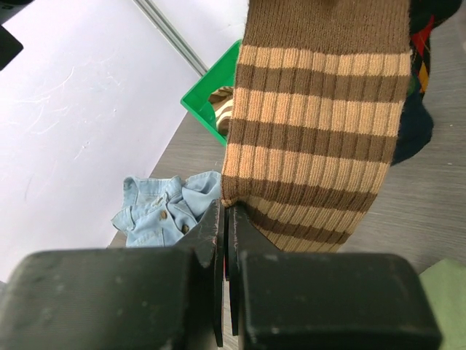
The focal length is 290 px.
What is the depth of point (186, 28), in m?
0.853
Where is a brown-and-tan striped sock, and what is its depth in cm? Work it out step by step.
Location: (324, 72)
Edges: (233, 109), (397, 132)
Size in pixels = sqrt((397 - 233)^2 + (132 - 109)^2) = 166 px
Real size: about 6.6 cm
Distance from the camera = focal length * real size / size in pixels = 290 * 6.6 / 166 = 11.5 cm
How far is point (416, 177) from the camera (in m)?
0.391
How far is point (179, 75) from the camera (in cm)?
92.7
